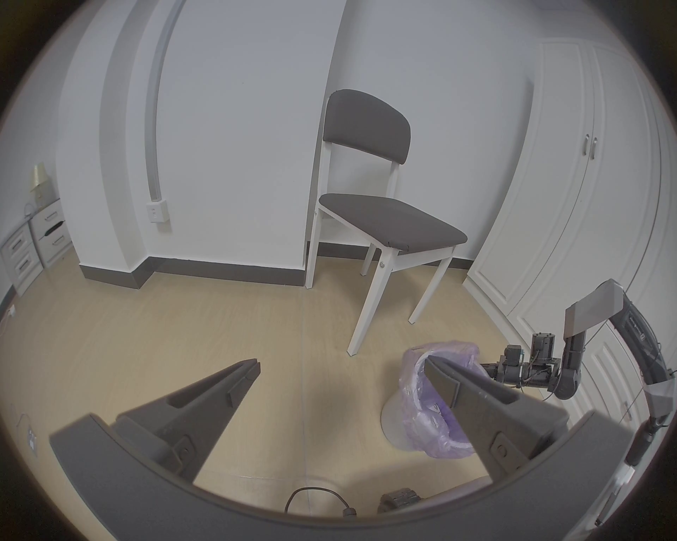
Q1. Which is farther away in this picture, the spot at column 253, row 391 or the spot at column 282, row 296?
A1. The spot at column 282, row 296

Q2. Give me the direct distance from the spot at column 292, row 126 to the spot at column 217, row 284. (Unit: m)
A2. 0.704 m

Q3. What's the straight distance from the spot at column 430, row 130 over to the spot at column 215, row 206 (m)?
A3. 1.061 m

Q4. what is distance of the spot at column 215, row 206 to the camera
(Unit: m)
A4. 0.587 m

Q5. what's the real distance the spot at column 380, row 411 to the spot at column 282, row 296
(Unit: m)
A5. 0.571 m

